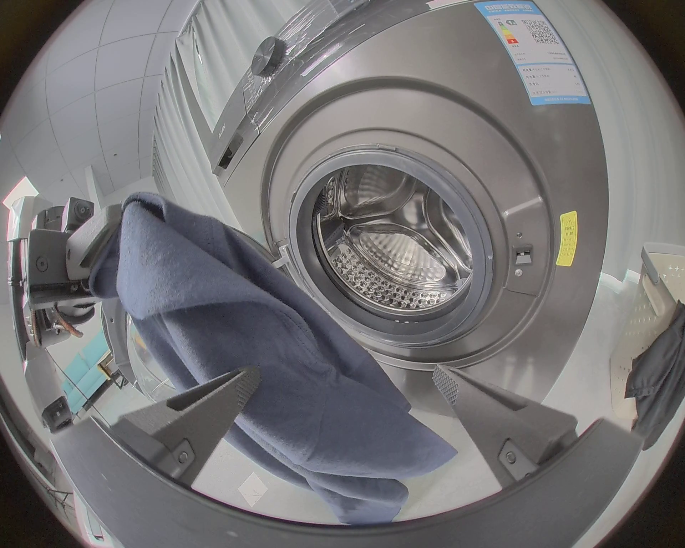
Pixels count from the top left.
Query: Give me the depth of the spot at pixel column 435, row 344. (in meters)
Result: 0.267
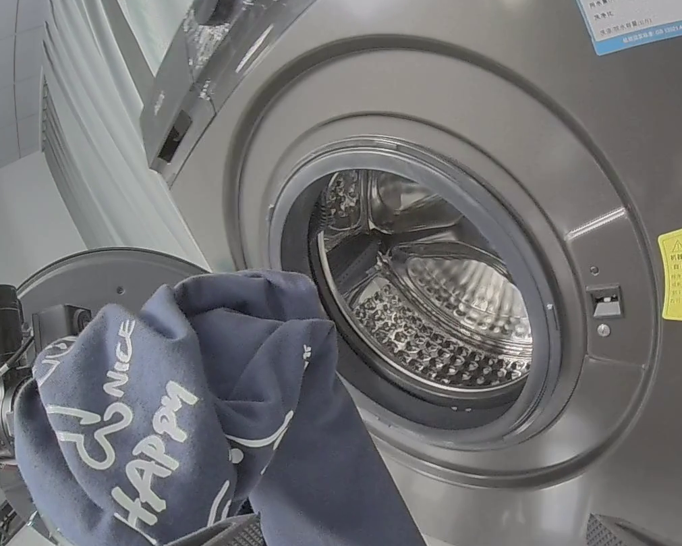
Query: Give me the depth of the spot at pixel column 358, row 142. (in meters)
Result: 0.253
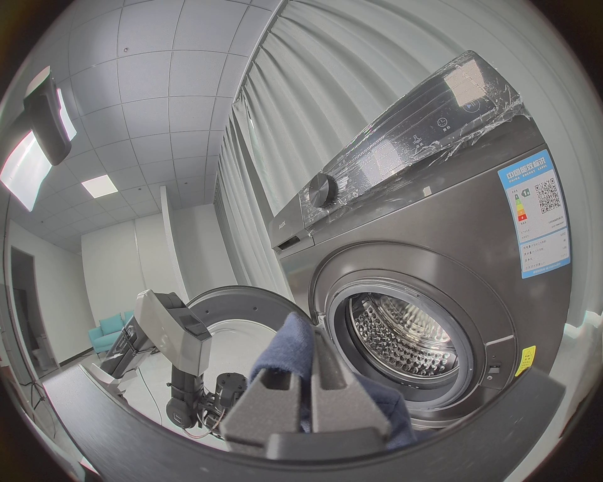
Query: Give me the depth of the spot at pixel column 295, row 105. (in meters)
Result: 0.936
